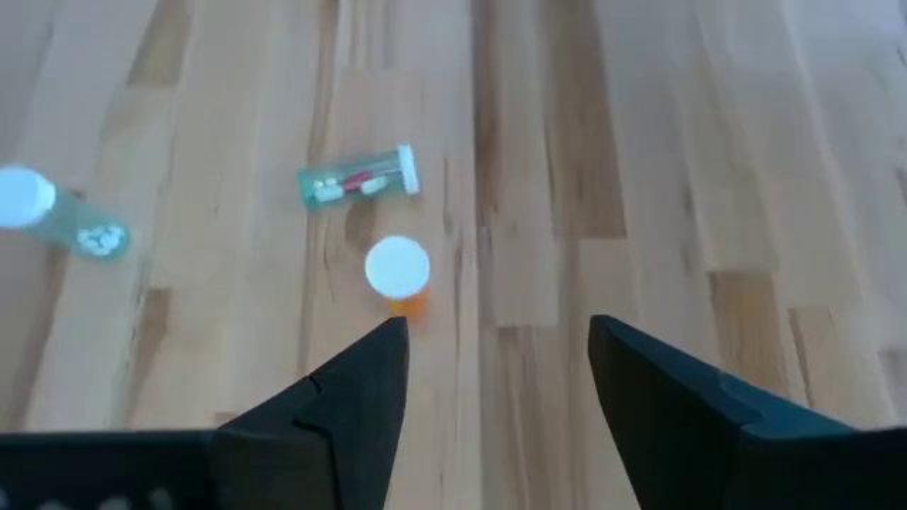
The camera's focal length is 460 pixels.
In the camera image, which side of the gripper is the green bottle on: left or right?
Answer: left
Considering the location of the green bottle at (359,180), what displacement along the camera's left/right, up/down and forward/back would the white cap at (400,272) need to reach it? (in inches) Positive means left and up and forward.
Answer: 1.3, 1.9, 2.7
